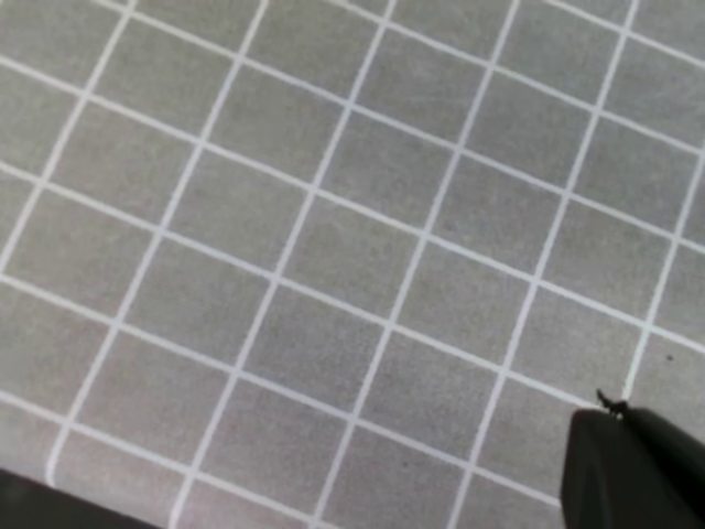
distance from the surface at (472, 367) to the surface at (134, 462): 133 millimetres
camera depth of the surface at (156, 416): 254 millimetres
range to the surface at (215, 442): 254 millimetres
